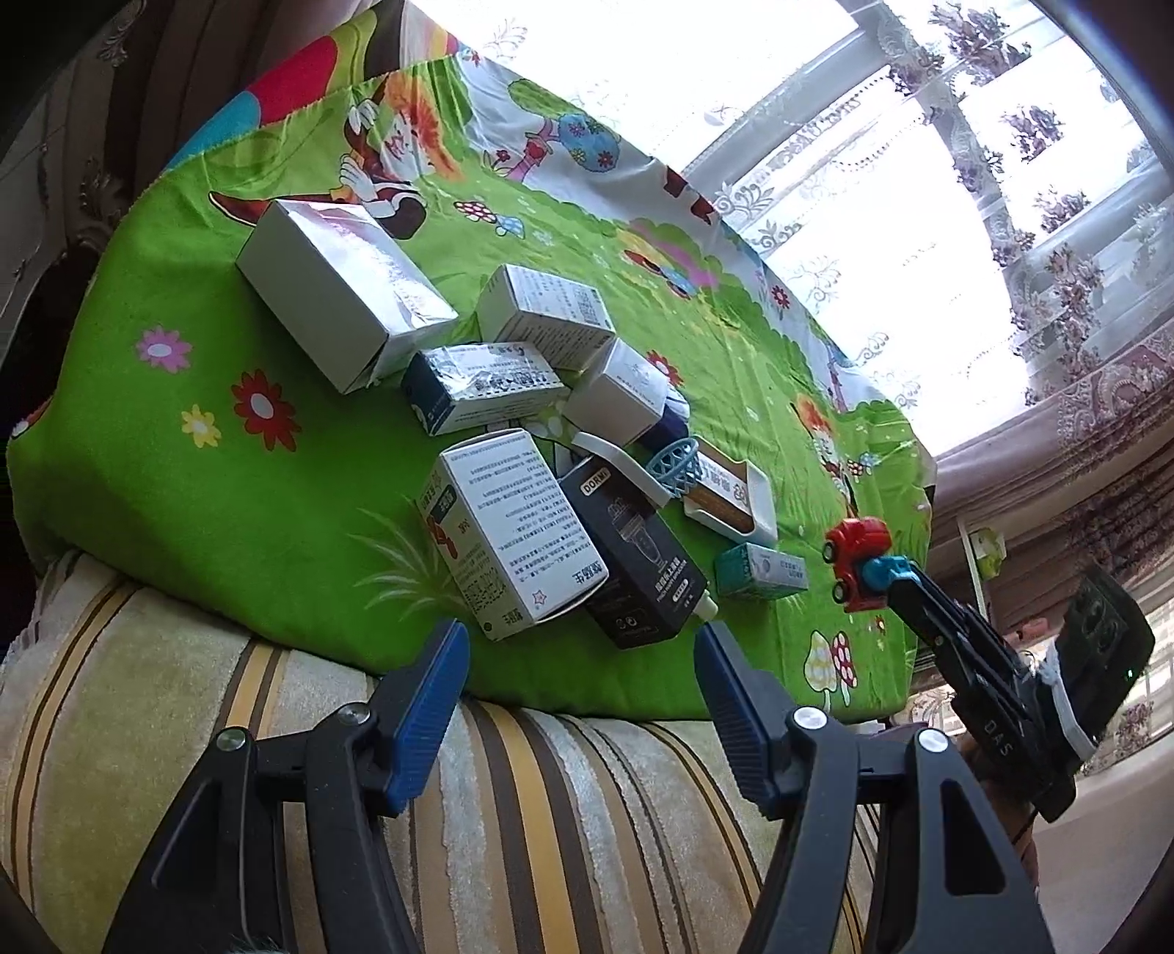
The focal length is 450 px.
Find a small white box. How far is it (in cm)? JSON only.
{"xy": [523, 561], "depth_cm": 15.1}
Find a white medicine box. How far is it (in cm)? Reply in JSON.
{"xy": [552, 312], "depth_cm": 22.2}
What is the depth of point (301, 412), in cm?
15.7
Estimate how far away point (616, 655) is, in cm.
20.9
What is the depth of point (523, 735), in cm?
14.5
